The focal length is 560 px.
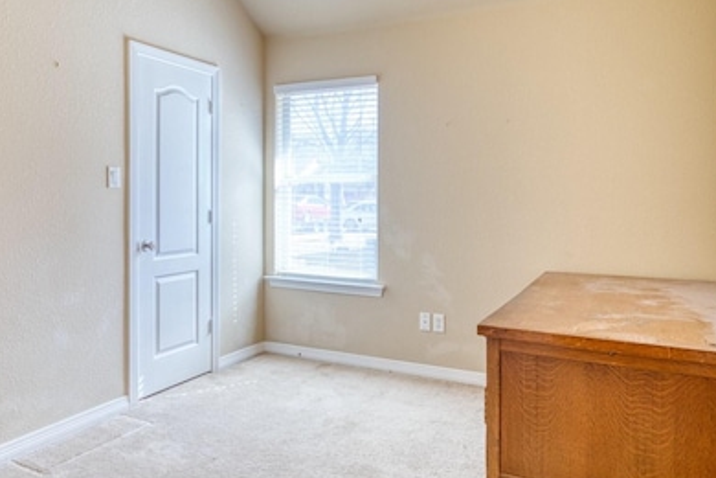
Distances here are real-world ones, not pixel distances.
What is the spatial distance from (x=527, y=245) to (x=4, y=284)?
9.37 feet

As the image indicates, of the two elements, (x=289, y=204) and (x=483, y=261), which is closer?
(x=483, y=261)

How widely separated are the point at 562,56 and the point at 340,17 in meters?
1.55

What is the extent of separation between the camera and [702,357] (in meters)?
1.73

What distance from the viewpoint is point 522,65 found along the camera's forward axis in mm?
3478

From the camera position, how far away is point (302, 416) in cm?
320

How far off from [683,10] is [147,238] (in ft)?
10.9

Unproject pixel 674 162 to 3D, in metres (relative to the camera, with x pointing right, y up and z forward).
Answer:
(1.78, 0.43, 3.15)

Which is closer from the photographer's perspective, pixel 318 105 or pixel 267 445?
pixel 267 445

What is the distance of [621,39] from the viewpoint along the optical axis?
3215mm

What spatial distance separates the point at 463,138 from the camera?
12.0 feet

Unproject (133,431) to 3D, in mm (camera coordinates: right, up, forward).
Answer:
(-1174, -996, 3004)

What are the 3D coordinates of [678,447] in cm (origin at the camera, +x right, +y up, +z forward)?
(101, -65, 181)

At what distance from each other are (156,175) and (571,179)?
252 cm

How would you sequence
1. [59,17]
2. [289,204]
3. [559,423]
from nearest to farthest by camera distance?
[559,423], [59,17], [289,204]

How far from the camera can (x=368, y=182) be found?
159 inches

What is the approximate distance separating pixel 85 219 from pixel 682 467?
2.88m

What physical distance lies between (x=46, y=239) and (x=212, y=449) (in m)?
1.32

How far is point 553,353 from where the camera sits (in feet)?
6.42

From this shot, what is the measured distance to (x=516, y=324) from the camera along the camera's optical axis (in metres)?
2.05

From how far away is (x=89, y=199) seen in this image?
3.03m

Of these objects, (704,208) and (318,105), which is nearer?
(704,208)

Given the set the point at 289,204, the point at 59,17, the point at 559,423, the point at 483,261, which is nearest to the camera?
the point at 559,423
